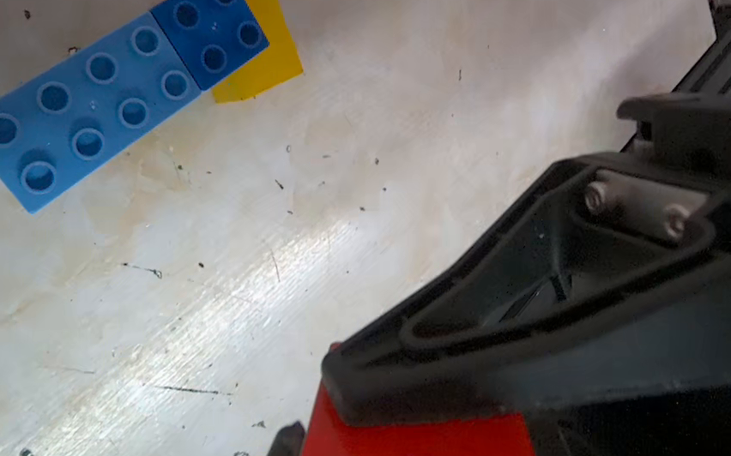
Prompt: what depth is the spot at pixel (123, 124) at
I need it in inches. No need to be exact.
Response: 7 in

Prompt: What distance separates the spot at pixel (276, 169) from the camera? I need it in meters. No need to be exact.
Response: 0.29 m

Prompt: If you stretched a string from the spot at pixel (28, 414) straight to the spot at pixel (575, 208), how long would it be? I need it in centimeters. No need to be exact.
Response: 22 cm

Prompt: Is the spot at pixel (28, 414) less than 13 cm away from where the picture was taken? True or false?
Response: false

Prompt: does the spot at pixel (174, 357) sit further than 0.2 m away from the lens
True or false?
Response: true

